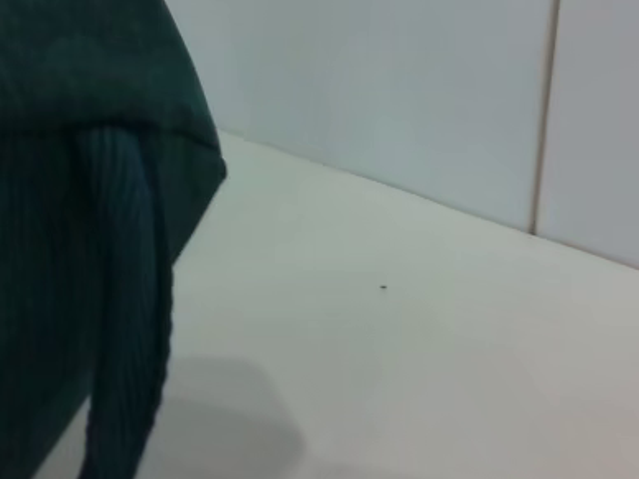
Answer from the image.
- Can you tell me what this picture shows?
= A close-up view of a mostly empty white surface with a tiny dark speck, pale wall panels behind it, and a dark green, fabric-like object with a ribbed strip on the left.
- For this image, determine the depth of the table at x=458, y=451. Report lengths in centimetres. Round it. Digits only.
= 30
- need distance pixel x=634, y=348 to the table at x=458, y=451
Report lengths in centimetres. Round it. Digits only.
= 9
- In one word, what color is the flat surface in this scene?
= White
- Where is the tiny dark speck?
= on the white surface
